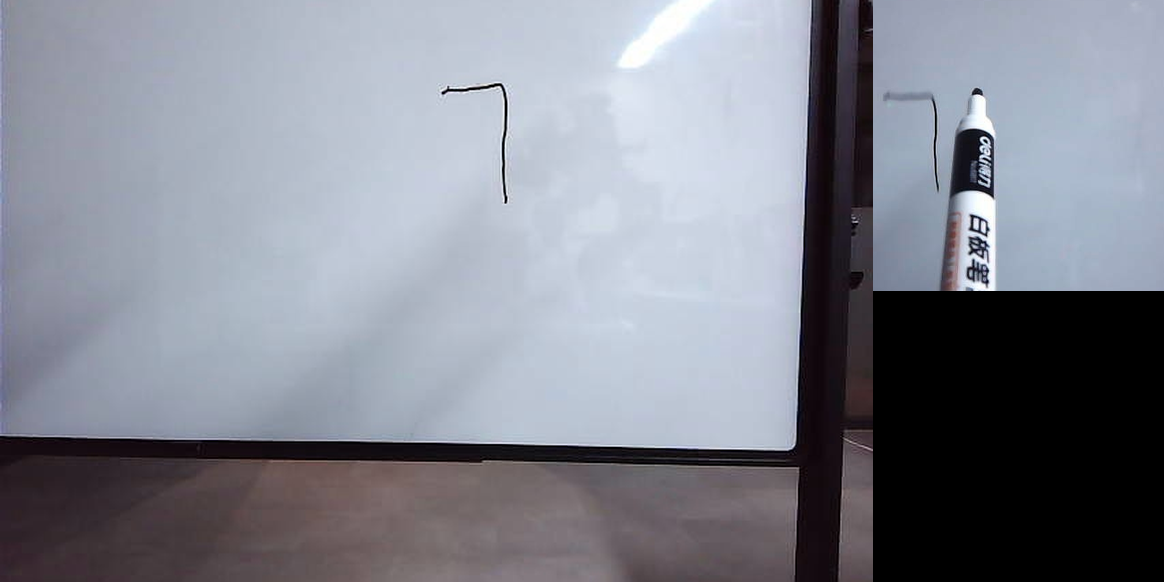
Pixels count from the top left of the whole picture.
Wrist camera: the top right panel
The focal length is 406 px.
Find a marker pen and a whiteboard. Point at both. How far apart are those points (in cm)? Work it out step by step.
Marker pen: pixel (967, 236), depth ≈ 11.0 cm
Whiteboard: pixel (1097, 137), depth ≈ 40.8 cm
Difference in the image plane ≈ 11.6 cm
Depth difference = 40.8 − 11.0 = 29.8 cm
Straight-line distance = √(difference in the image plane² + depth difference²) = √(11.6² + 29.8²) = 32.0 cm
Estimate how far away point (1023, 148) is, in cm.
43.2
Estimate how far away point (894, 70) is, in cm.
43.7
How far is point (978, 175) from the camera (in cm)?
12.7
